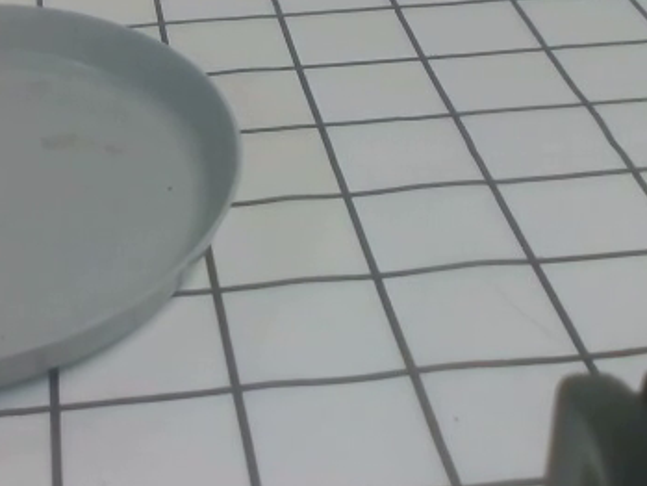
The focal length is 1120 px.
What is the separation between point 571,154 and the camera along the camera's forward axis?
0.402 meters

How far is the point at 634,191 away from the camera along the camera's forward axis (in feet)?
1.271

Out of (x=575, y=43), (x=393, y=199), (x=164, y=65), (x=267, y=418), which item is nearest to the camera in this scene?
(x=267, y=418)

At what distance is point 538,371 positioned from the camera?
0.321 meters

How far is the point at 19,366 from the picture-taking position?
0.294m

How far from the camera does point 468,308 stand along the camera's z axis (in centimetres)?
33.9

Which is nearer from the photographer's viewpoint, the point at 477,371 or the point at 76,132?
the point at 477,371

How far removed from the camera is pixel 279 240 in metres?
0.358

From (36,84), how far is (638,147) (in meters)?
0.218

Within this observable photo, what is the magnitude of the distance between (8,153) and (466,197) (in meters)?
0.157

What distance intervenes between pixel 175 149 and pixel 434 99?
102mm

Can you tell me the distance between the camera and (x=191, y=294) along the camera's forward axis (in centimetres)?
33.6

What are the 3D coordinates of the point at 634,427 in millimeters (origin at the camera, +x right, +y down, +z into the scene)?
(28, 17, 104)

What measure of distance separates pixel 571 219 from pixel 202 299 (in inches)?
4.91

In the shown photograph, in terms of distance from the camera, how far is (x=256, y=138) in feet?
1.315

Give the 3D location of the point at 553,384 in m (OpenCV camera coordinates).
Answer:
(0.063, 0.039, 0.317)

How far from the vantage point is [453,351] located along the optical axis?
1.063 feet

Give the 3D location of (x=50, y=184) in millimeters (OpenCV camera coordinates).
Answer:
(-91, -20, 370)

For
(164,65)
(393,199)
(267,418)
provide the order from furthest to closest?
(164,65), (393,199), (267,418)

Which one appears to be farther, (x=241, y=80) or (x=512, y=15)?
(x=512, y=15)

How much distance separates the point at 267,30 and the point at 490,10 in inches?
3.70

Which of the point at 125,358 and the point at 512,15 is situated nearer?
the point at 125,358

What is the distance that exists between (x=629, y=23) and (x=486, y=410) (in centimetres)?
22.9
